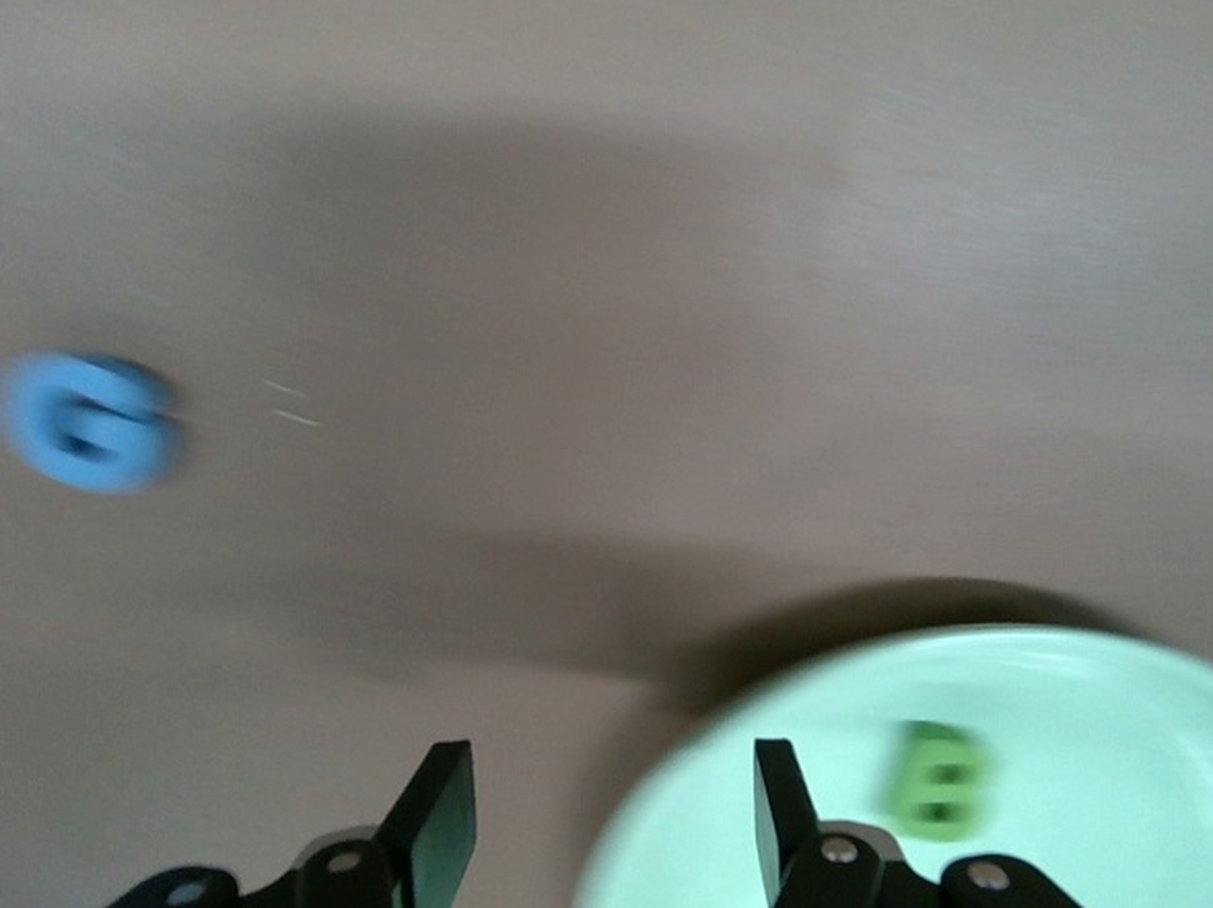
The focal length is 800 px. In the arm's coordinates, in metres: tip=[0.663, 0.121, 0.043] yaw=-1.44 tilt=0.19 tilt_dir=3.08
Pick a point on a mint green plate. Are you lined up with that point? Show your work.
Mint green plate: pixel (1156, 781)
Where the gripper would land: (626, 667)
Gap right in the image ≈ 0.137 m
Gap up in the image ≈ -0.030 m
Image right, in the arm's axes = (cos(yaw), sin(yaw)) = (cos(-1.44), sin(-1.44)) = (0.130, -0.991)
Image up, in the arm's axes = (-sin(yaw), cos(yaw)) = (0.991, 0.130)
Move = gap right × image right + gap up × image up = 0.137 × (0.130, -0.991) + (-0.030) × (0.991, 0.130) = (-0.012, -0.140) m
Goal = tip + move = (0.663, 0.121) + (-0.012, -0.140) = (0.651, -0.019) m
Distance to move = √((-0.012)² + (-0.140)²) = 0.141 m
Lined up (within 0.02 m)? 0.141 ≥ 0.02, so no
